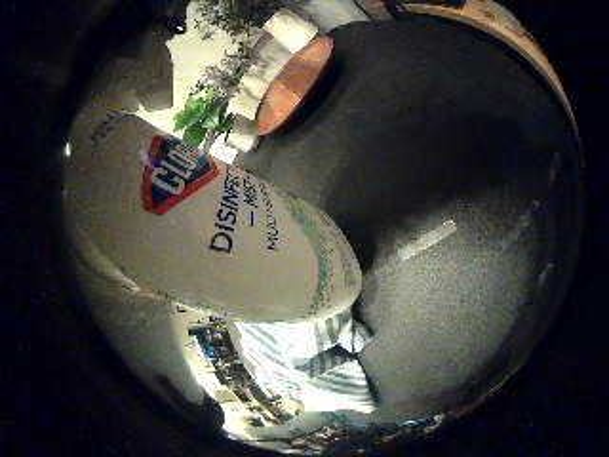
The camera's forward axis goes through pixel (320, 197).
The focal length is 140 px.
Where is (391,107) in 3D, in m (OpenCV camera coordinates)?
(0.074, -0.094, 0.134)

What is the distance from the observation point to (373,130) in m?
0.14

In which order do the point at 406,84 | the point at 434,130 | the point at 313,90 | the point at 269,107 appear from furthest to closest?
1. the point at 269,107
2. the point at 313,90
3. the point at 406,84
4. the point at 434,130

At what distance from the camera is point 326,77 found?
0.23 metres

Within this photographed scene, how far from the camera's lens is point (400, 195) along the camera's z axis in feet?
0.38

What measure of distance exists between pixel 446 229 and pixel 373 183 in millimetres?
75

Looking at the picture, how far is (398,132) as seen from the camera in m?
0.13

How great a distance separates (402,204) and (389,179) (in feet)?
0.09

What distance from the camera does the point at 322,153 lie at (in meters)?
0.19

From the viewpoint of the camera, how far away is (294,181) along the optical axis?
21.9 centimetres

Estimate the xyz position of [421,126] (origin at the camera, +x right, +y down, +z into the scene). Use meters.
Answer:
(0.091, -0.062, 0.110)

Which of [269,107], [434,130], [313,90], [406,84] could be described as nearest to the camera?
[434,130]

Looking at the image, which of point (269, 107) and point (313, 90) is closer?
point (313, 90)

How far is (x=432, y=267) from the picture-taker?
8.5 centimetres

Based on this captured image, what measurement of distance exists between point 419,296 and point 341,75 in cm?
31.1

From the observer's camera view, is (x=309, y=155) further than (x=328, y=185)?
Yes

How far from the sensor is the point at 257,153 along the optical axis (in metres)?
0.36

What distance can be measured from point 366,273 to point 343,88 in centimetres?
24.7

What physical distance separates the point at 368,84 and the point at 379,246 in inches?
7.84

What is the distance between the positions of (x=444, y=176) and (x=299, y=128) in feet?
0.75

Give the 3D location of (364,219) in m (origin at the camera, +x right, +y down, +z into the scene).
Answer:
(0.039, 0.026, 0.133)

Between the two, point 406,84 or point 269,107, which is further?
point 269,107

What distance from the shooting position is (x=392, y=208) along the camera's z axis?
0.12 m
